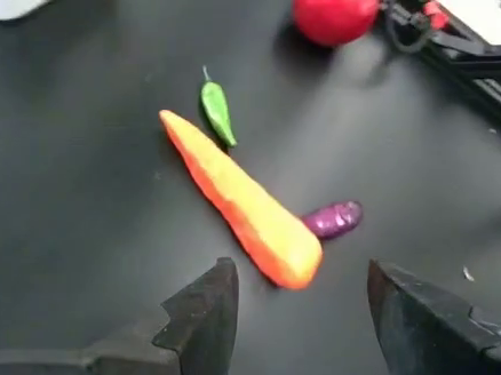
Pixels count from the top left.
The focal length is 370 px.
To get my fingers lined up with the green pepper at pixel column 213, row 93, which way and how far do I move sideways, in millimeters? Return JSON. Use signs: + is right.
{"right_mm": -52}
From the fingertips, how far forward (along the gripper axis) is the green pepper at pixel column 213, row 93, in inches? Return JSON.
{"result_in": 7.1}
